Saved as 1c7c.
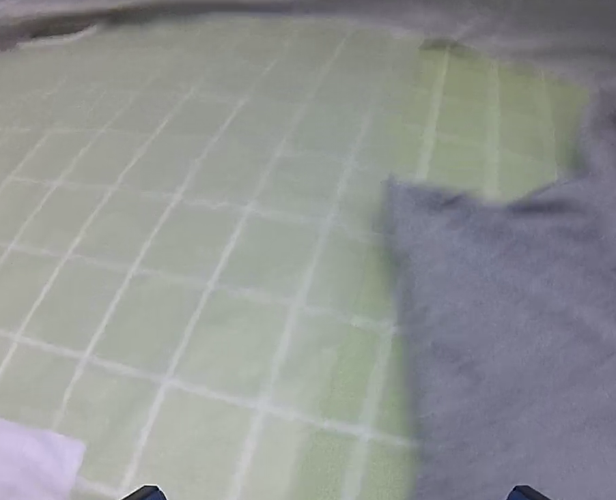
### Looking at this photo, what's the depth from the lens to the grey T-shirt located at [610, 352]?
7 inches

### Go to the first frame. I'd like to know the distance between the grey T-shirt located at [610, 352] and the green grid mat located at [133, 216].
9 inches

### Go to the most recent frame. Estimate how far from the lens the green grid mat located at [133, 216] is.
9 inches

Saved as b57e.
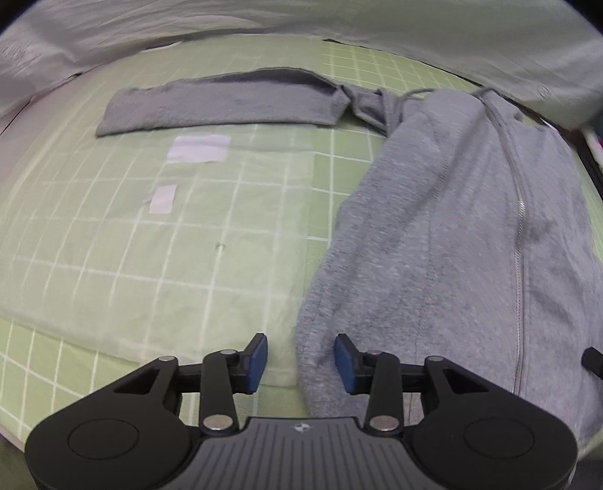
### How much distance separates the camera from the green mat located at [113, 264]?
7 inches

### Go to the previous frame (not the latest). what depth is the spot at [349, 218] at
9 inches

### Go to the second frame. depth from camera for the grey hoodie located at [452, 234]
7 inches

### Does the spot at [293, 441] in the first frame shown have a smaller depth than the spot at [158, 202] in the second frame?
yes

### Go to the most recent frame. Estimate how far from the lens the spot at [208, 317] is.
7 inches

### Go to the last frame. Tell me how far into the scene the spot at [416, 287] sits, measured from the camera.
7 inches

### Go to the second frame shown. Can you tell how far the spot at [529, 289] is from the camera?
7 inches

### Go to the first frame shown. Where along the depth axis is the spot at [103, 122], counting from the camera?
11 inches

